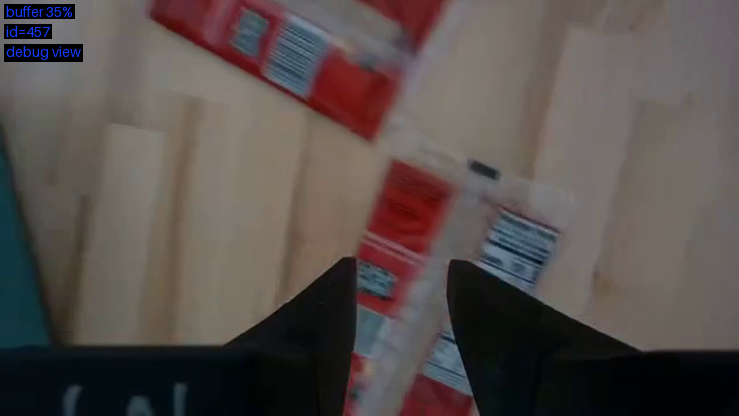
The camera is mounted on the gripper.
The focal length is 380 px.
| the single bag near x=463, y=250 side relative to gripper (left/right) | right |
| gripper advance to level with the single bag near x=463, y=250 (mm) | 101 |
